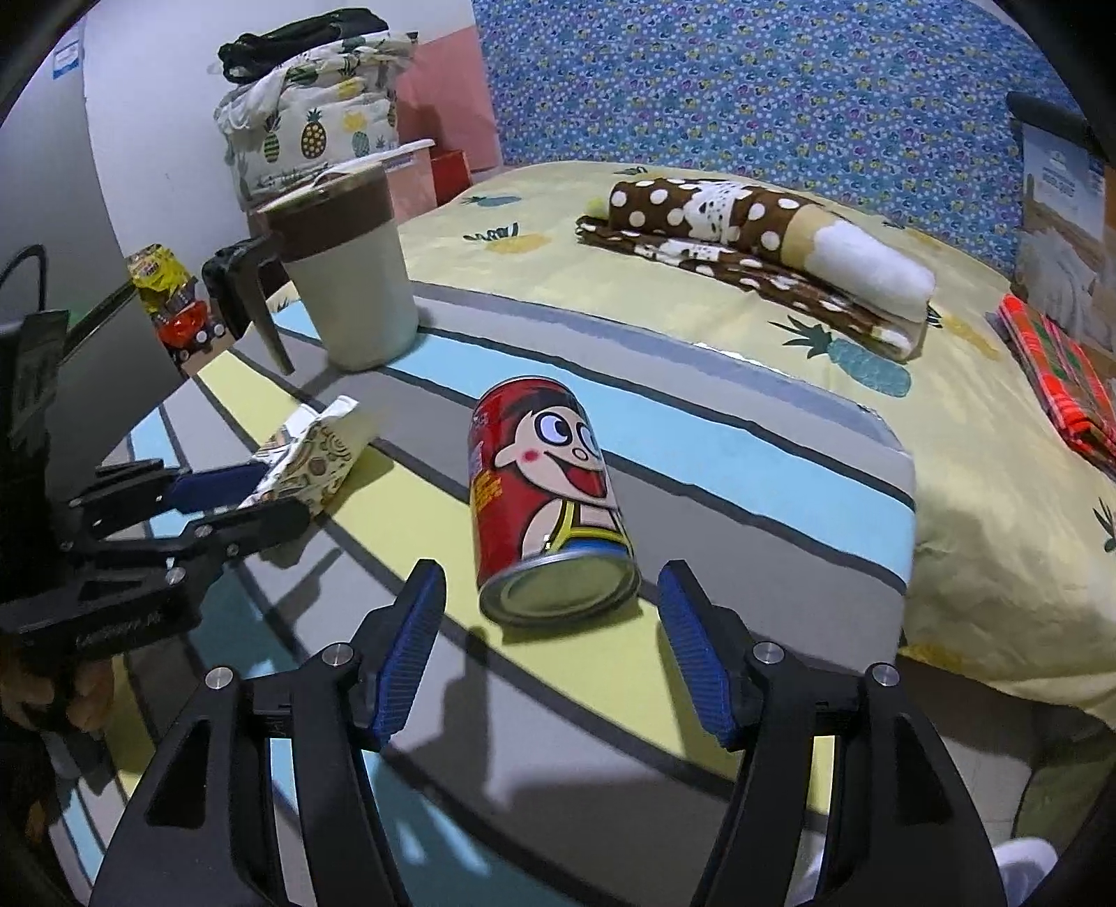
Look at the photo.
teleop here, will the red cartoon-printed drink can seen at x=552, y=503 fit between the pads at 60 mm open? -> yes
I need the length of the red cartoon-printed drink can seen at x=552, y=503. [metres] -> 0.095 m
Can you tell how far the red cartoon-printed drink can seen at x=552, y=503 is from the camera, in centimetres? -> 12.3 cm
